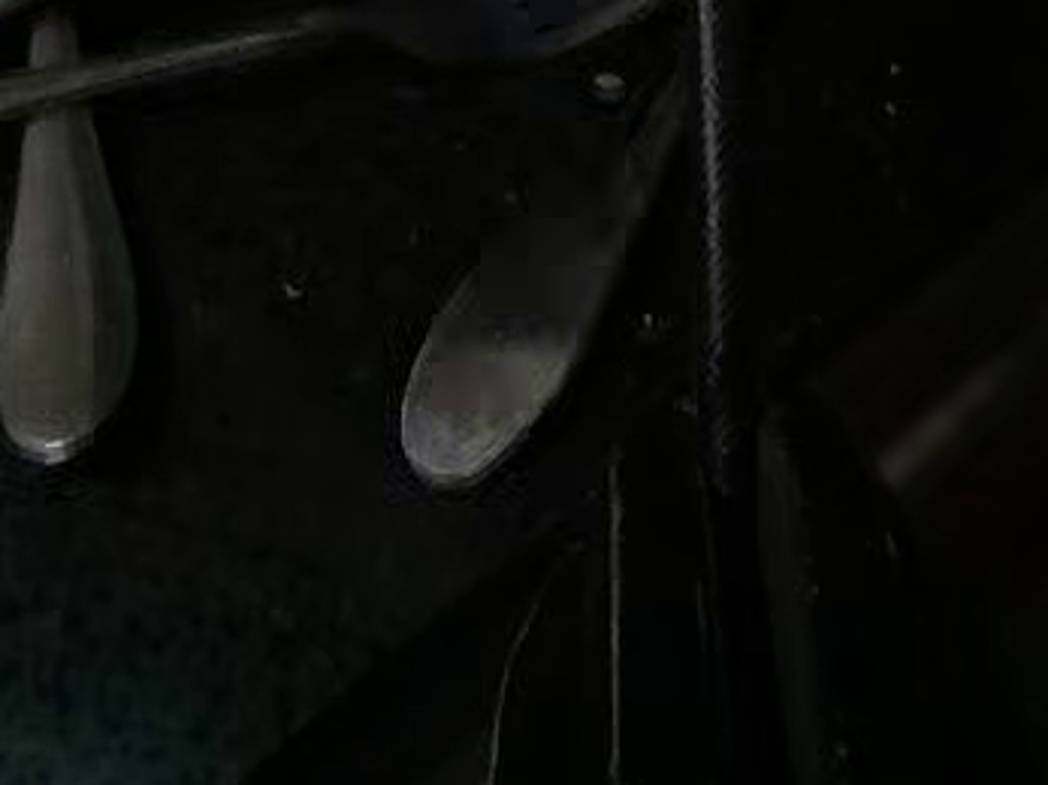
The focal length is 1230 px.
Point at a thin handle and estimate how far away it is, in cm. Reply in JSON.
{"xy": [64, 327], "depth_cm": 15.9}
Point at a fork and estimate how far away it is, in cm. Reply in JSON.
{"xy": [527, 7], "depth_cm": 20.0}
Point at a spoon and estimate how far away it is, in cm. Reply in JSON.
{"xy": [508, 342], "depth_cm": 16.4}
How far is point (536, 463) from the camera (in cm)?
15.6
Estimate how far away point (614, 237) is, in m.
0.17
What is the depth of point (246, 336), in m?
0.16
